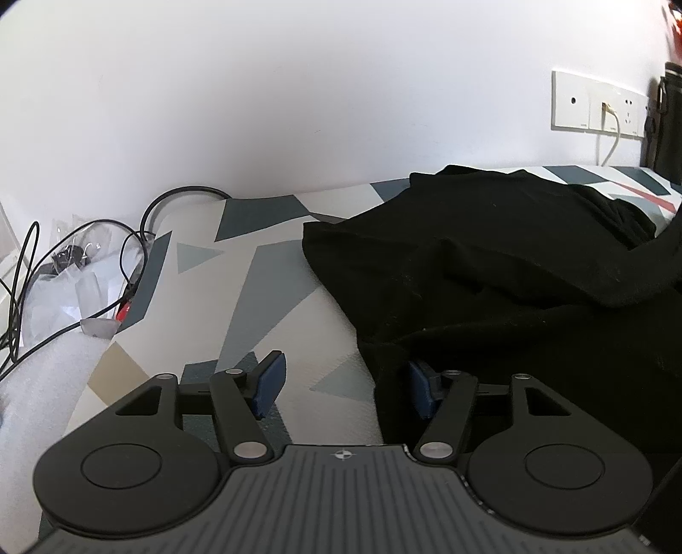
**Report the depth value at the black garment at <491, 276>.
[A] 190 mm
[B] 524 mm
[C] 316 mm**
[A] 190 mm

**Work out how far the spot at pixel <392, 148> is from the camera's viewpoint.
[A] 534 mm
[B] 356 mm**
[B] 356 mm

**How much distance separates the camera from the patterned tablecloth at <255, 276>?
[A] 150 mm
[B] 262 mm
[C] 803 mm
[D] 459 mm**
[B] 262 mm

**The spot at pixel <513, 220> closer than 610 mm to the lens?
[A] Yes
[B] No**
[A] Yes

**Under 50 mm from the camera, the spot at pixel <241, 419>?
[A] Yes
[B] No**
[B] No

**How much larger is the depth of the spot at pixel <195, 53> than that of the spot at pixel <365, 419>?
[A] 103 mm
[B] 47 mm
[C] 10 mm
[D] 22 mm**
[A] 103 mm

